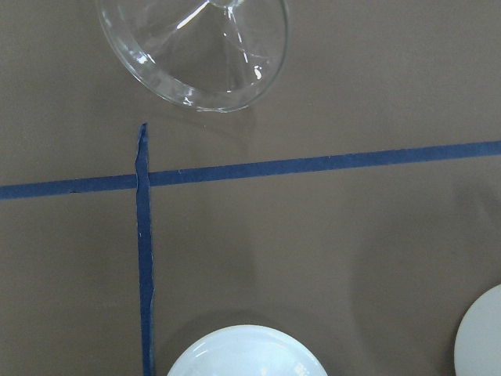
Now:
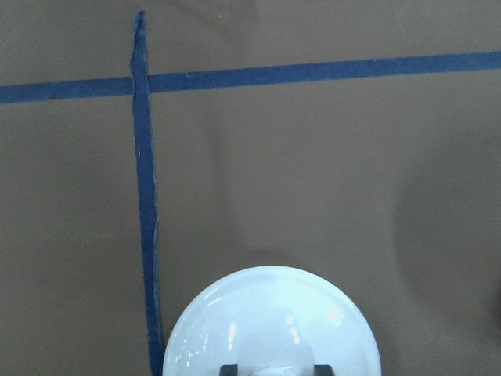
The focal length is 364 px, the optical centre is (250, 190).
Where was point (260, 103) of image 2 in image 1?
[237, 192]
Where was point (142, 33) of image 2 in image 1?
[144, 140]
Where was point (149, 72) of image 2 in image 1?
[150, 170]
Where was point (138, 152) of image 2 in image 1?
[139, 234]
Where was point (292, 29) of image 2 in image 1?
[262, 134]
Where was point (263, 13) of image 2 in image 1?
[239, 123]
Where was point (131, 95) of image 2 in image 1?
[135, 188]
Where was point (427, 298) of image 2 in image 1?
[382, 357]
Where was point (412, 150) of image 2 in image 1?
[363, 229]
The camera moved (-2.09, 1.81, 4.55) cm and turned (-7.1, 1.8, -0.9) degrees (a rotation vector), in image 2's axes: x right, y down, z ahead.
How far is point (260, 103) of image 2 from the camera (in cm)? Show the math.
Same point in image 1: (237, 192)
Lens distortion: small
With the camera's turn undone = (237, 192) rotated by (7.1, -1.8, 0.9) degrees = (226, 146)
Parallax in y = 146 − 103 = 43 px
Pixels from centre = 146 − 190 = -44 px
Depth = (focal length × move down − pixels from centre × move ahead) / parallax = (364 × 1.81 − (-44) × 4.55) / 43 = (658.84 − (-200.2)) / 43 = 859.04 / 43 = 20.0 cm
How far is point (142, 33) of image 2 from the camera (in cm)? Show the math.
Same point in image 1: (144, 140)
Lens distortion: small
With the camera's turn undone = (144, 140) rotated by (7.1, -1.8, 0.9) degrees = (130, 90)
Parallax in y = 90 − 33 = 57 px
Pixels from centre = 90 − 190 = -100 px
Depth = (focal length × move down − pixels from centre × move ahead) / parallax = (364 × 1.81 − (-100) × 4.55) / 57 = (658.84 − (-455)) / 57 = 1113.84 / 57 = 19.5 cm
